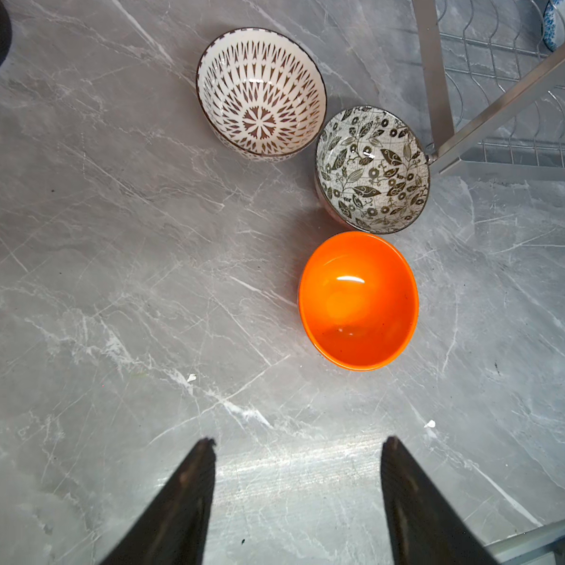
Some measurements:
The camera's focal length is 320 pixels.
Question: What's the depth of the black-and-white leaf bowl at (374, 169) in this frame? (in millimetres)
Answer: Roughly 344 mm from the viewpoint.

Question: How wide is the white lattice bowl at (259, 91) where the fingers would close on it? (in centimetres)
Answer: Roughly 10.9 cm.

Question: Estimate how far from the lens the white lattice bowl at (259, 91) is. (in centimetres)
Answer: About 31.8 cm from the camera.

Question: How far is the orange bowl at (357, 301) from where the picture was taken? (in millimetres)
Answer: Estimated at 313 mm.

